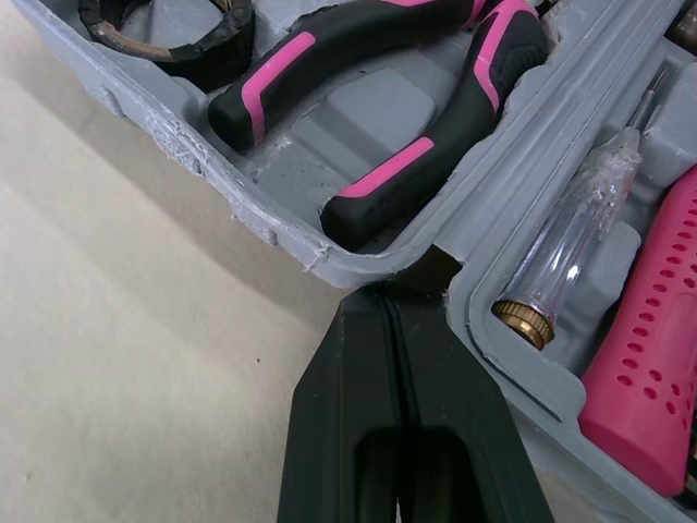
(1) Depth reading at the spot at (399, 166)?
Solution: About 97 mm.
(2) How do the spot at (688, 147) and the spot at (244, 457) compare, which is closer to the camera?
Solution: The spot at (244, 457).
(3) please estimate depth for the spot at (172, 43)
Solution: About 111 mm.
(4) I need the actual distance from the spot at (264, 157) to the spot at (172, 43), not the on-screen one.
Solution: About 41 mm.
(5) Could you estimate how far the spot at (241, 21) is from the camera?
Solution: About 112 mm.
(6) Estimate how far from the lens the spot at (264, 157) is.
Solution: About 104 mm.
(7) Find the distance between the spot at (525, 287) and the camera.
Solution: About 94 mm.
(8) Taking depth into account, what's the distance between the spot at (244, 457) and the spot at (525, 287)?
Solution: About 70 mm.
